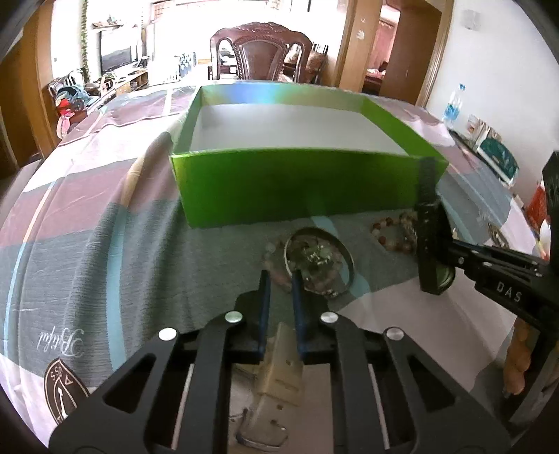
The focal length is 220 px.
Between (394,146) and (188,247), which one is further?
(394,146)

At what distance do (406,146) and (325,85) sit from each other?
2.35 meters

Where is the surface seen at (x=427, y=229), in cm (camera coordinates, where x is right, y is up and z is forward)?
(11.9, -0.6, 14.4)

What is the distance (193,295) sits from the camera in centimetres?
13.7

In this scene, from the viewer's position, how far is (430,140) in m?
0.44

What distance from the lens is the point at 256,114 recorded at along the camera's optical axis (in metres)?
0.30

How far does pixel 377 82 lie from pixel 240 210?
13.916 feet

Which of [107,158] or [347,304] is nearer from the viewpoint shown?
[347,304]

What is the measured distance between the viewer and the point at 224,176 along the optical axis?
0.465ft

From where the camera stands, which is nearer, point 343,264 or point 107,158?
point 343,264

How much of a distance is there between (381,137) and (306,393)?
1.124 feet

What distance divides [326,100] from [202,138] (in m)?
0.20

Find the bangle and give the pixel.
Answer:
(319, 261)

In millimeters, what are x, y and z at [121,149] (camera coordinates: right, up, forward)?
(-243, 110, 250)

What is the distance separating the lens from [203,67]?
12.380 ft

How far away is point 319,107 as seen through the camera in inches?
12.32

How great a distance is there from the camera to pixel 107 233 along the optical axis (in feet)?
0.47

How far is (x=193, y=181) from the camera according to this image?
0.14 metres
